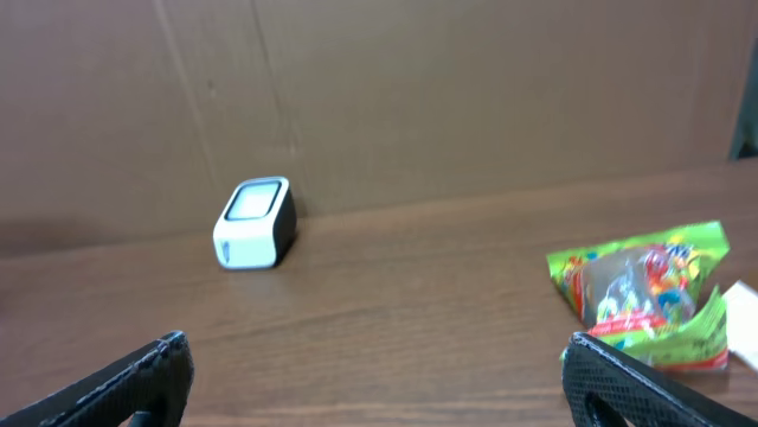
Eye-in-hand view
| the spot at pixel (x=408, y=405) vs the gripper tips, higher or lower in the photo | lower |
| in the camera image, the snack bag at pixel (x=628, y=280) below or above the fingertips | above |
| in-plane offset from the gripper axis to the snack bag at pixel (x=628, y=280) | 18.6 cm to the right, then 9.2 cm down |
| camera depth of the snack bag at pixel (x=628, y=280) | 28.2 cm |
